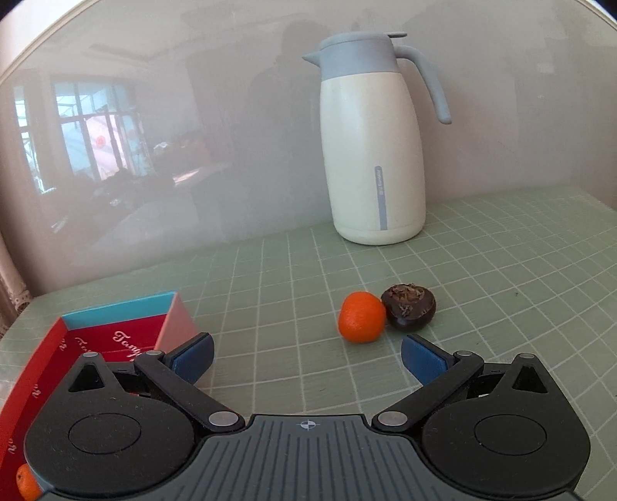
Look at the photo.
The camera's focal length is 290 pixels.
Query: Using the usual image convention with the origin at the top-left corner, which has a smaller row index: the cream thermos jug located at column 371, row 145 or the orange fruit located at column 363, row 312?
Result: the cream thermos jug
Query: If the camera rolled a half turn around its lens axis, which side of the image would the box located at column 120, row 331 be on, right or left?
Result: right
